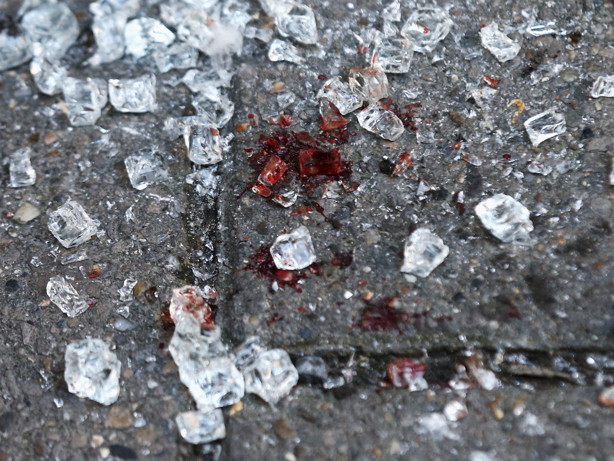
* **true distance the point at x=465, y=125 to the clear glass fragment at x=92, y=371:** 10.1 cm
* **more remote of the clear glass fragment at x=92, y=371 and the point at x=256, y=13:** the point at x=256, y=13
* **viewer distance to the point at x=450, y=263:** 19.7 cm
* **the point at x=429, y=213 to the point at x=450, y=263 dist:** 1.3 cm
* **distance camera to the point at x=429, y=213:** 20.4 cm
* **depth of the point at x=465, y=125:** 21.5 cm
